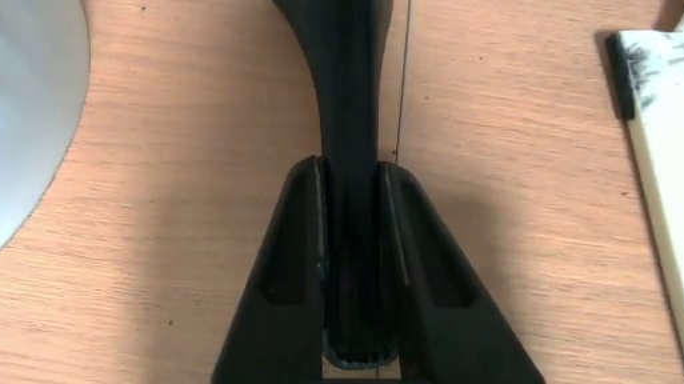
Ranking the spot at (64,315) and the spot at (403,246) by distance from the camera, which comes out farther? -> The spot at (64,315)
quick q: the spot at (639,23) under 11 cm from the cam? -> No
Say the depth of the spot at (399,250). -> 9.1 cm
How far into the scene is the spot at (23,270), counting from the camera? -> 13.3 cm
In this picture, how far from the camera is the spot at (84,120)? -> 15.2 cm
